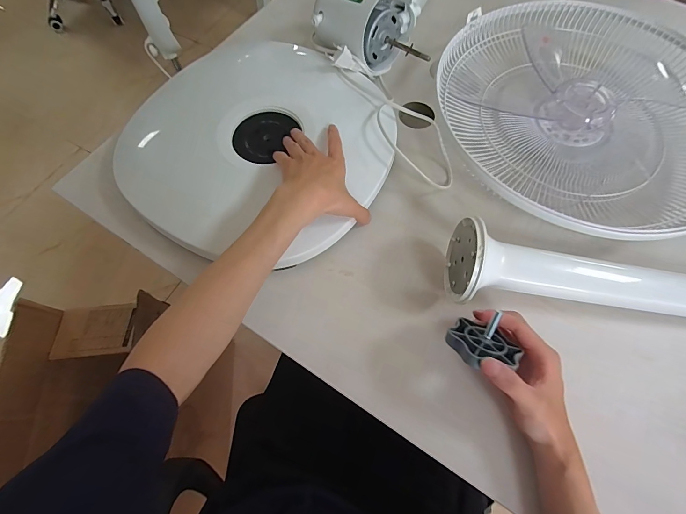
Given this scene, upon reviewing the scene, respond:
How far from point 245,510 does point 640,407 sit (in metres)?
0.53

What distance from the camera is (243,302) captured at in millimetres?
359

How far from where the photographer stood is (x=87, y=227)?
50.96 inches

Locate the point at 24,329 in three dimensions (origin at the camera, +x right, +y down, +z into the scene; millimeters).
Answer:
(-568, 130, 600)

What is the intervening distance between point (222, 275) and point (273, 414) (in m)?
0.35

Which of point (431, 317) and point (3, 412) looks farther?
point (3, 412)

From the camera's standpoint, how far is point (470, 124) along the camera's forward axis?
52.3 cm

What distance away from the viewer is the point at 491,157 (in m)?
0.50

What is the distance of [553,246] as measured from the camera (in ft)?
1.58

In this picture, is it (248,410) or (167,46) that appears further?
(167,46)

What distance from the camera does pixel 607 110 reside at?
1.585 ft

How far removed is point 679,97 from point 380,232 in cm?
52.4

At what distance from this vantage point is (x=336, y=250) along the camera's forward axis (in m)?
0.47

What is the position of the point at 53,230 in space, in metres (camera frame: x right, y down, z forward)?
(-1.135, -0.104, 1.320)

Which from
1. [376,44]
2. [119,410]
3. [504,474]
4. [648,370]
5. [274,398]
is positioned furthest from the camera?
[274,398]

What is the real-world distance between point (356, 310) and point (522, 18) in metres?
0.56

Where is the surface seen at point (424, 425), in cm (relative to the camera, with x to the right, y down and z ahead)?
(9.7, 20.1, 40.1)

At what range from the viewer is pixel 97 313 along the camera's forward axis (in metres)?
0.71

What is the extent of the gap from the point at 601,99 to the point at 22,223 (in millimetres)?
1818

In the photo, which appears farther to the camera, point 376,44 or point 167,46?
point 167,46

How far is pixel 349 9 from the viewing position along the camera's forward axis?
51.2cm

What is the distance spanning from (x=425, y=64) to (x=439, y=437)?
592 millimetres

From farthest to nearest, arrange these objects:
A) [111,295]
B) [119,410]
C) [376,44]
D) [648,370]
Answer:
[111,295] > [376,44] > [648,370] > [119,410]
